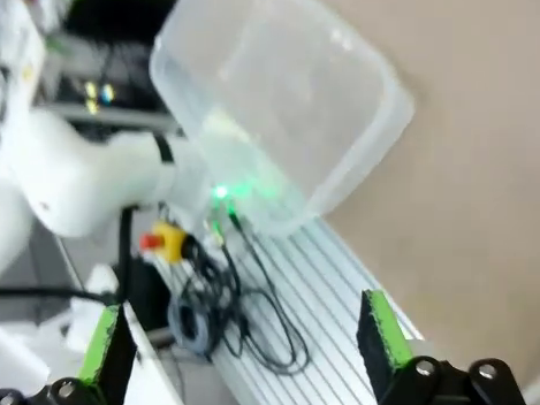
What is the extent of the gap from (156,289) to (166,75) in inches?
24.54

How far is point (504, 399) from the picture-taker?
0.082 m

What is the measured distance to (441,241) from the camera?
1.305 ft

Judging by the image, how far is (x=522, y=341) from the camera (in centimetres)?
33.7

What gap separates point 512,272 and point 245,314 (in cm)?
52.4

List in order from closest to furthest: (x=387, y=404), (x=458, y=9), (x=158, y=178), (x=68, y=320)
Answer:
(x=387, y=404) < (x=458, y=9) < (x=158, y=178) < (x=68, y=320)

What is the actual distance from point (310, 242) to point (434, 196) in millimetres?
306

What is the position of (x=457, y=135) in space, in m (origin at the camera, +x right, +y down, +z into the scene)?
(0.186, -0.066, 0.383)

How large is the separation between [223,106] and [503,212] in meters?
0.410

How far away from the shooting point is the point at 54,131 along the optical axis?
514 millimetres

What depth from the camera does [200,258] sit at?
0.831 meters

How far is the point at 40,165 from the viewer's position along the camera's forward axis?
1.595 ft

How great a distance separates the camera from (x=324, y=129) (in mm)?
490

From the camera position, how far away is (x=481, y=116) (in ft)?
1.201

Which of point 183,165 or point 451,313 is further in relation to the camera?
point 183,165

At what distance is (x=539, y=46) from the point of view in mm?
320

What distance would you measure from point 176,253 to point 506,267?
647 mm

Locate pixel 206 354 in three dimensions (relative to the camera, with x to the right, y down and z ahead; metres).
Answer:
(-0.128, 0.319, 0.829)

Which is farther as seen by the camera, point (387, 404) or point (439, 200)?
point (439, 200)

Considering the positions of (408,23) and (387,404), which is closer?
(387,404)

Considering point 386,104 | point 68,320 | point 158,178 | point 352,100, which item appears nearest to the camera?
point 386,104

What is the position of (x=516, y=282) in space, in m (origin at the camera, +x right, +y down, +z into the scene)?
(0.234, 0.073, 0.344)

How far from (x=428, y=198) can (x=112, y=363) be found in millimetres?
364
